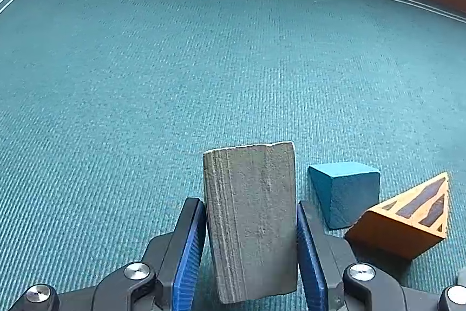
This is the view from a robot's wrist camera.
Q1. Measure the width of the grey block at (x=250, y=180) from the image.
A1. Around 29 millimetres

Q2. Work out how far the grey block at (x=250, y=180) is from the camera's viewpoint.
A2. Around 103 millimetres

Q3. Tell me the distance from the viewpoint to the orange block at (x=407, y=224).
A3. Around 128 millimetres

